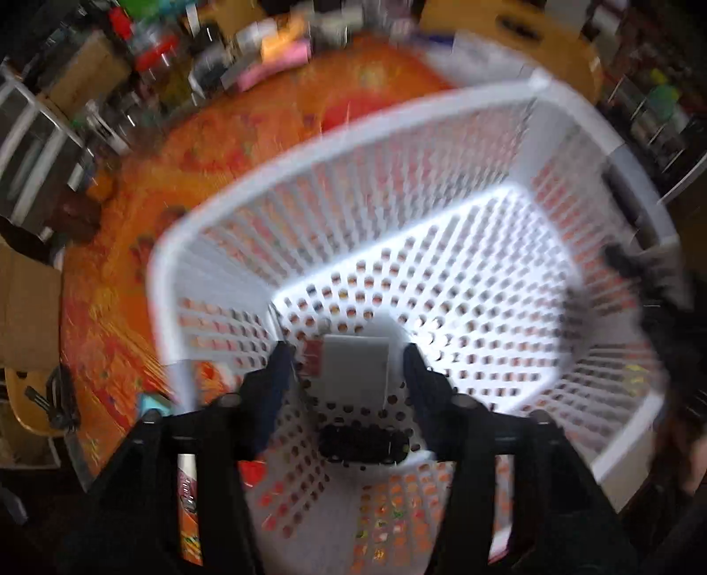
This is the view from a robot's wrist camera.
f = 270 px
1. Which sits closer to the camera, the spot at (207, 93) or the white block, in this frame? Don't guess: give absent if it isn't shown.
white block
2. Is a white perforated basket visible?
yes
